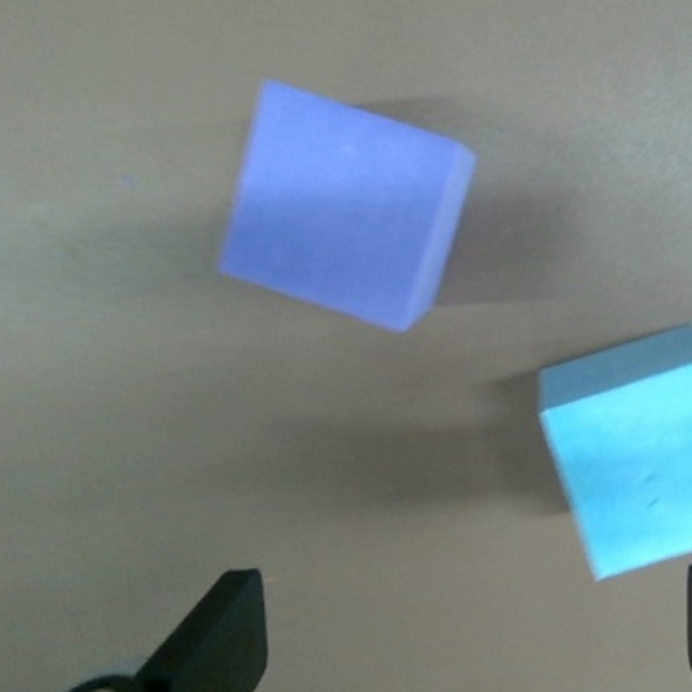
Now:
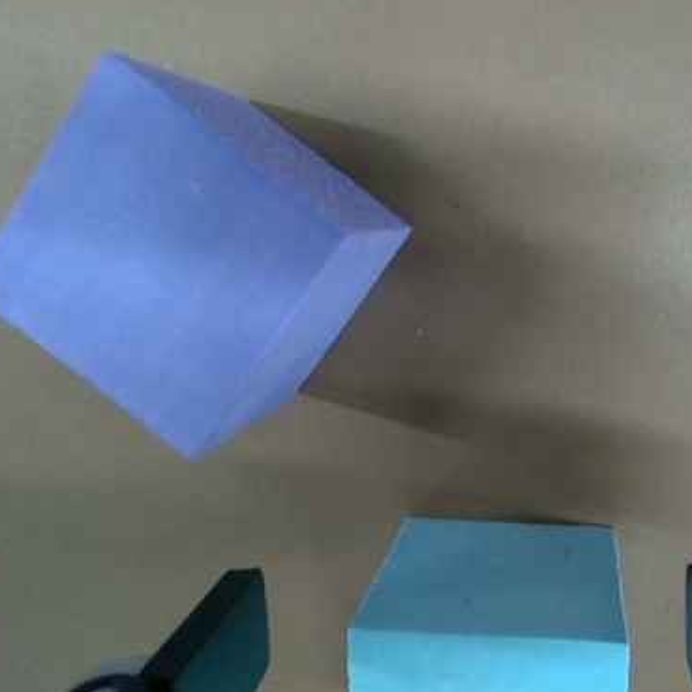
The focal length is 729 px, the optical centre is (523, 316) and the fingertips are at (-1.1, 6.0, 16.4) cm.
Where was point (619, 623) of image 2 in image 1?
out of view
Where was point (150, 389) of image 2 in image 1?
[360, 291]
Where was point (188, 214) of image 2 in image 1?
[351, 168]
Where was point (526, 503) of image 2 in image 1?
[621, 330]
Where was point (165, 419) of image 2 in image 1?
[375, 309]
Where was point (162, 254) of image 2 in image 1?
[341, 200]
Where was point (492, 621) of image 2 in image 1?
[634, 379]
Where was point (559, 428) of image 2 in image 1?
[628, 266]
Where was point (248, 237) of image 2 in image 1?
[396, 167]
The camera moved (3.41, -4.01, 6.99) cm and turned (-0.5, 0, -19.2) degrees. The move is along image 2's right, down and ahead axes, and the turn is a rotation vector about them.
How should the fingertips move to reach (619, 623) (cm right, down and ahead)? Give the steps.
Same point in image 1: out of view, so can't triangulate
Estimated depth ≈ 16.3 cm
Right of the camera = (x − centre x) × depth / focal length = (619 − 523) × 16.3 / 729 = 2.1 cm
Down from the camera = (y − centre y) × depth / focal length = (623 − 316) × 16.3 / 729 = 6.9 cm
From the fingertips = (right, down, depth) − fingertips = (2.1, 6.9, 16.3) − (-1.1, 6.0, 16.4) = (3.2, 0.9, -0.1) cm
Between the fingers? maybe
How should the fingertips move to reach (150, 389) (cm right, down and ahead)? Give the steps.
Same point in image 1: (360, 291)
Lens distortion: small
Corrected for the turn = (360, 291) rotated by (0.5, 0, 19.2) degrees = (378, 232)
Shift in x = 378 − 150 = 228 px
Pixels from centre = 378 − 523 = -145 px
Depth = (focal length × move right − pixels from centre × move ahead) / shift = (729 × 3.41 − (-145) × 6.99) / 228 = (2485.89 − (-1013.55)) / 228 = 3499.44 / 228 = 15.3 cm
Right of the camera = (x − centre x) × depth / focal length = (150 − 523) × 15.3 / 729 = -7.8 cm
Down from the camera = (y − centre y) × depth / focal length = (389 − 316) × 15.3 / 729 = 1.5 cm
From the fingertips = (right, down, depth) − fingertips = (-7.8, 1.5, 15.3) − (-1.1, 6.0, 16.4) = (-6.7, -4.5, -1.1) cm
Between the fingers? no
